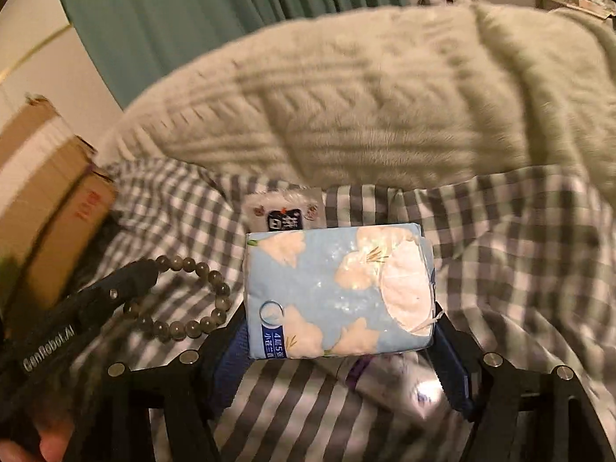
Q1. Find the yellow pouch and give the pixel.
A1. Not found

Q2. Point to the white sachet, then give the depth in centimeters.
A2. (289,211), 19.7 cm

Q3. Any thick cream knitted blanket in view? True or false?
A3. True

